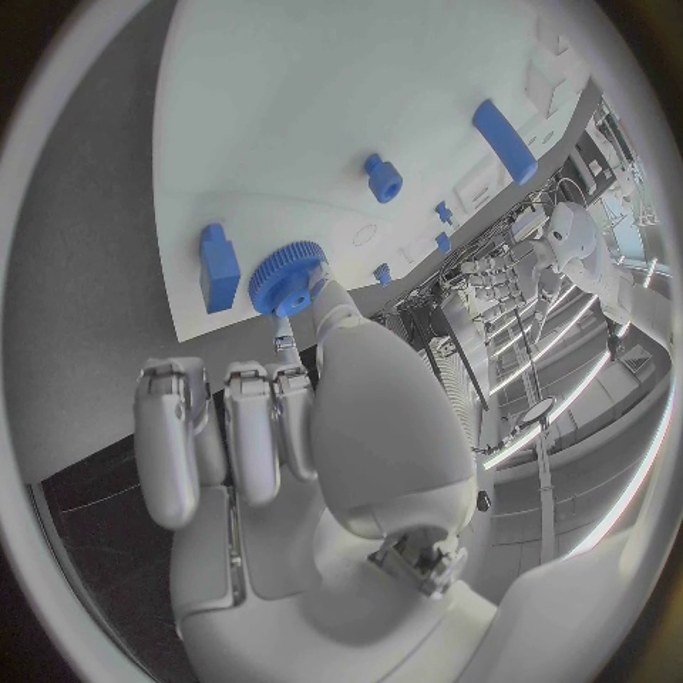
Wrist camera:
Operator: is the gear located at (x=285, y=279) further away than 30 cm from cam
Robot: No
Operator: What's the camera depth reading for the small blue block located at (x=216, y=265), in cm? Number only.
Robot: 6.4
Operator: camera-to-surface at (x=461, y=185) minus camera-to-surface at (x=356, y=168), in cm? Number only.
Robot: 7.2
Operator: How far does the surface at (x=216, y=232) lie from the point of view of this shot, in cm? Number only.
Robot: 6.7
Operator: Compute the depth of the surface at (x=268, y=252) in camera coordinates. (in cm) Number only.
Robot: 10.7
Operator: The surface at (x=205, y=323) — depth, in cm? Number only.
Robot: 12.5
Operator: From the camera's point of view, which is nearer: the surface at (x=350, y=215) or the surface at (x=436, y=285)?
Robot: surface at (x=350, y=215)
